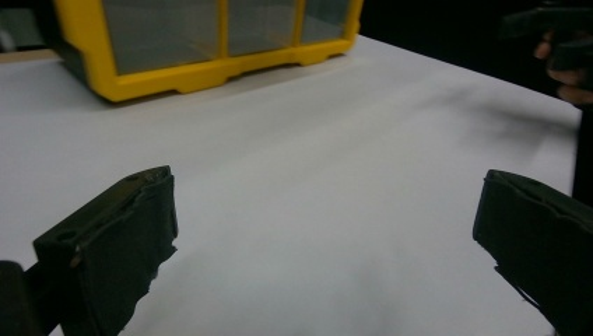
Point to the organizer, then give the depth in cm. [210, 70], 32.2 centimetres
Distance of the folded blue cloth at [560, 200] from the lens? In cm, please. This photo doesn't show any folded blue cloth.
